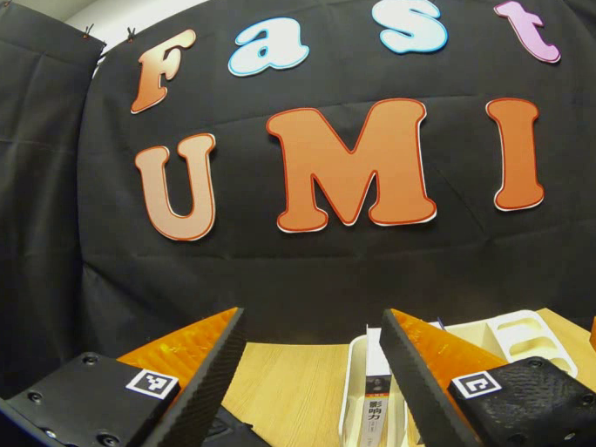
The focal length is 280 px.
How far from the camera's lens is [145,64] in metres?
0.540

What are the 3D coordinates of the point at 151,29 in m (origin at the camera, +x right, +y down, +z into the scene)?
(-0.431, -0.610, 0.522)

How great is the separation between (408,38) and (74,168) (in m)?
0.927

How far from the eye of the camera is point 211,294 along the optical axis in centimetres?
59.9

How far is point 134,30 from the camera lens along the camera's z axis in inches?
20.67

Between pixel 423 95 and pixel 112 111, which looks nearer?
pixel 423 95

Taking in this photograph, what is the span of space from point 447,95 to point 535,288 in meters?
0.459

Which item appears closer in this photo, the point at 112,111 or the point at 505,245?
the point at 505,245

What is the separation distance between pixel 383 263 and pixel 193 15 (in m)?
0.818

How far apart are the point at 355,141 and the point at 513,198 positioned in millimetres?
306

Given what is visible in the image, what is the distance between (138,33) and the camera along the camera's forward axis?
0.532 meters

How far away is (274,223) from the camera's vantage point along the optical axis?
524 millimetres

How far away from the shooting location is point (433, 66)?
377 mm

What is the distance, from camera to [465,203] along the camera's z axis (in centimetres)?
40.9

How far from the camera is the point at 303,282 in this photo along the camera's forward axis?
1.760ft

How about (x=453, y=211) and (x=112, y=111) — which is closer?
(x=453, y=211)

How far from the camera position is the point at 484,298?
16.78 inches

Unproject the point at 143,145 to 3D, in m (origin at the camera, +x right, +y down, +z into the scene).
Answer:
(-0.374, -0.205, 0.571)

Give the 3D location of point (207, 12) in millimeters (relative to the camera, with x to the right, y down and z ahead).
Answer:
(-241, -598, 485)

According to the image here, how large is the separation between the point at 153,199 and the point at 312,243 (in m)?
0.381

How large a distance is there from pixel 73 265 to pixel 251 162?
2.181 ft
